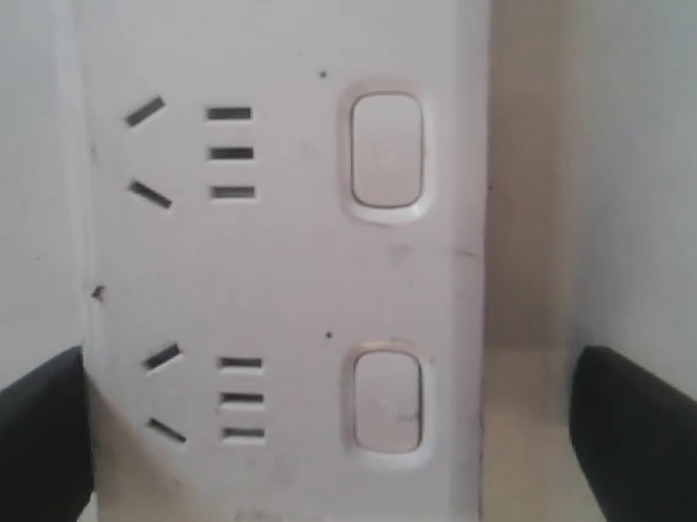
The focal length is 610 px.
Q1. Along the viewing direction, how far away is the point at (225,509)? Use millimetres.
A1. About 105 millimetres

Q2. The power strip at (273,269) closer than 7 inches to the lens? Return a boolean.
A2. True

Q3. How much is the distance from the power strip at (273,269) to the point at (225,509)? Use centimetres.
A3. About 4.3 centimetres

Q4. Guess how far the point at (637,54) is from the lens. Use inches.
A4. About 4.7 inches

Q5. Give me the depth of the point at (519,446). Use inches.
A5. About 5.3 inches

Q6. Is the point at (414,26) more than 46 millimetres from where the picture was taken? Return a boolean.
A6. True

